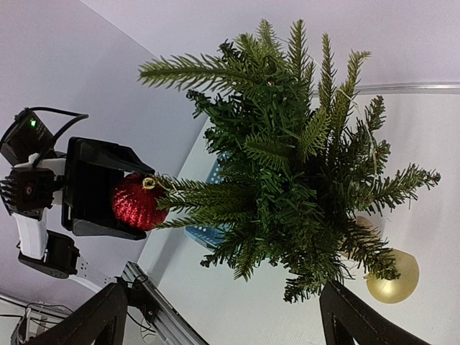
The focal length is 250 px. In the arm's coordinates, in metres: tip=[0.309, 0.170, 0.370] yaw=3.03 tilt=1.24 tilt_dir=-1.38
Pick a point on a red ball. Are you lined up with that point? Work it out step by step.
Red ball: pixel (134, 208)
Spot straight below the gripper: (376, 306)
Gap right in the image ≈ -0.107 m
Gap up in the image ≈ 0.087 m
Image right, in the arm's axes = (cos(yaw), sin(yaw)) = (cos(3.03), sin(3.03)) = (-0.994, 0.111)
Image up, in the arm's axes = (-sin(yaw), cos(yaw)) = (-0.111, -0.994)
Move = gap right · image right + gap up · image up = -0.107 · (-0.994, 0.111) + 0.087 · (-0.111, -0.994) = (0.097, -0.098) m
Target = tip + move = (0.309, 0.170) + (0.097, -0.098) = (0.406, 0.072) m
Distance to move = √(0.097² + (-0.098)²) = 0.138 m
Lined up (within 0.02 m)? 0.138 ≥ 0.02, so no
